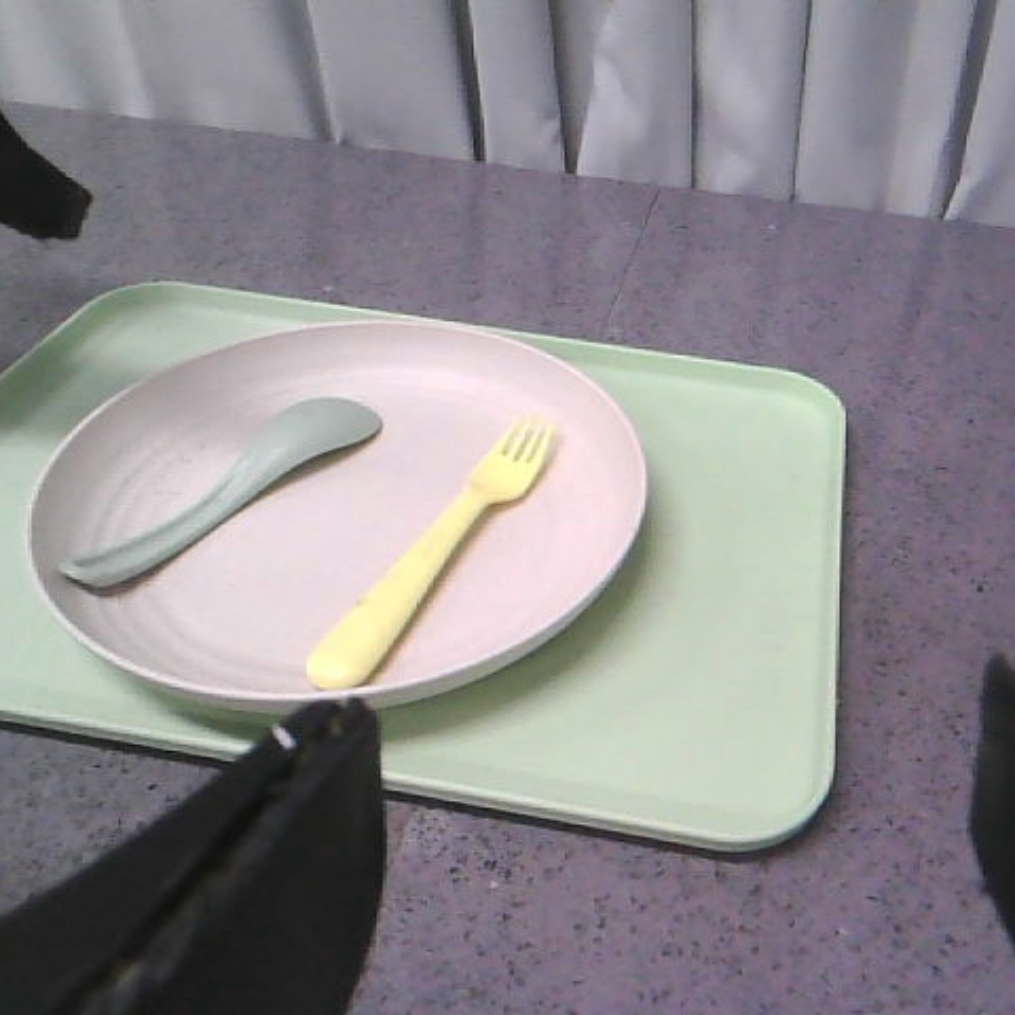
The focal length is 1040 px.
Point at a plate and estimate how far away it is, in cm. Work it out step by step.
Location: (223, 624)
Endpoints: (27, 533), (646, 497)
Size in the image = sqrt((646 - 27)^2 + (533 - 497)^2) = 620 px
Physical size ≈ 21.8 cm
Distance = focal length * physical size / size in the image = 1040 * 21.8 / 620 = 36.6 cm
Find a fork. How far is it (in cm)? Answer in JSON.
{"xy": [349, 654], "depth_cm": 35.9}
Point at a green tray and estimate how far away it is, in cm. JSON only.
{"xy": [673, 720], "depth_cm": 35.6}
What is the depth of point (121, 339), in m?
0.521
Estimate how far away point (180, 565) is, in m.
0.394
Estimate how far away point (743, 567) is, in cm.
41.6
